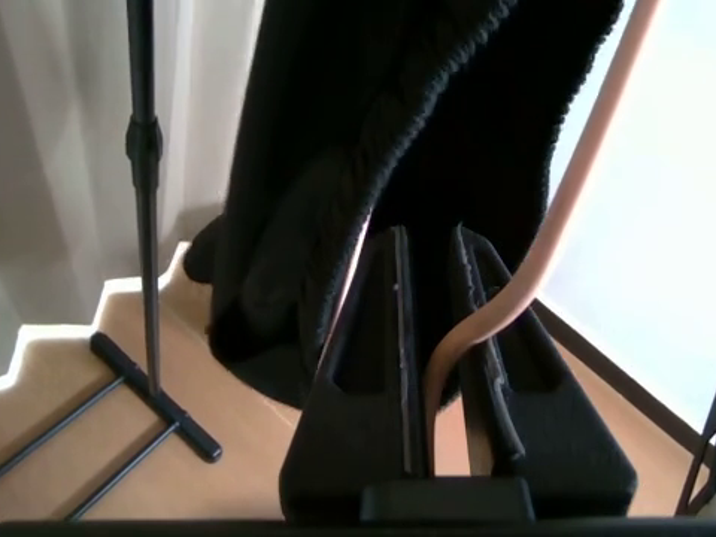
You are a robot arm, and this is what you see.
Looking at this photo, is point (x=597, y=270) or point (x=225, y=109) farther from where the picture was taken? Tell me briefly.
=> Point (x=597, y=270), by depth.
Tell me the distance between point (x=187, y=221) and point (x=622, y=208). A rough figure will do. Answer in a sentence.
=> I get 108 cm.
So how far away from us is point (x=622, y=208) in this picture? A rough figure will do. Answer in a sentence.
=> The depth is 119 cm.
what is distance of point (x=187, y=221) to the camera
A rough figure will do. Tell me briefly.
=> Estimated at 120 cm.
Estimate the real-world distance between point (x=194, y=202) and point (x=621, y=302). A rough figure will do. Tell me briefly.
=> Approximately 116 cm.
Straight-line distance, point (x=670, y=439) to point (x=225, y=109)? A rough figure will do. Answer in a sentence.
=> They're about 152 cm apart.
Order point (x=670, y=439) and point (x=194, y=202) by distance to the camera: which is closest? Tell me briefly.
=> Looks like point (x=194, y=202).
